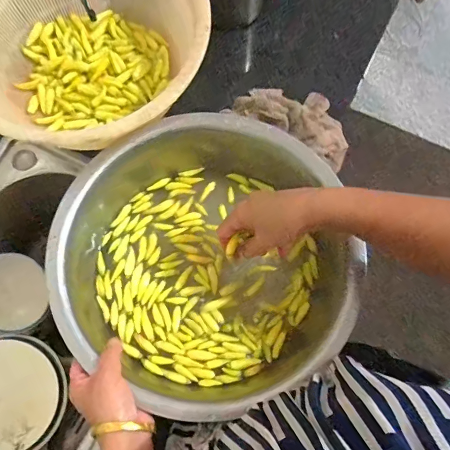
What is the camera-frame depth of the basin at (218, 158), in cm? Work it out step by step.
Opposite edges: (44, 262), (368, 262)
Actual size across the line of sight ≈ 39.2 cm
Apparent size = 368 − 44 = 324 px
Focal length ≈ 390 px
Depth = focal length × actual size / apparent size = 390 × 39.2 / 324 = 47.2 cm
